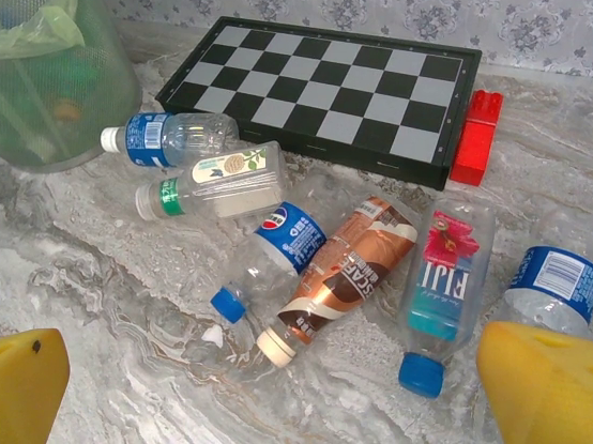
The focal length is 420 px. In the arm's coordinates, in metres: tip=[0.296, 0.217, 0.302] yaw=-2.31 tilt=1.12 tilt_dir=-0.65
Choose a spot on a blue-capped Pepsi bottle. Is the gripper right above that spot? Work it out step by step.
Blue-capped Pepsi bottle: at (262, 270)
Spot straight below the gripper: below the image
Offset right in the image ≈ -0.047 m
Offset up in the image ≈ 0.140 m
Image right, in the arm's axes = (cos(yaw), sin(yaw)) = (cos(-2.31), sin(-2.31)) = (-0.674, -0.739)
Image up, in the arm's axes = (-sin(yaw), cos(yaw)) = (0.739, -0.674)
Move = offset right × image right + offset up × image up = -0.047 × (-0.674, -0.739) + 0.140 × (0.739, -0.674) = (0.135, -0.060) m
Target = tip + move = (0.296, 0.217) + (0.135, -0.060) = (0.431, 0.157) m
Length of the move = √(0.135² + (-0.060)²) = 0.148 m
Lined up (within 0.02 m)? 0.148 ≥ 0.02, so no
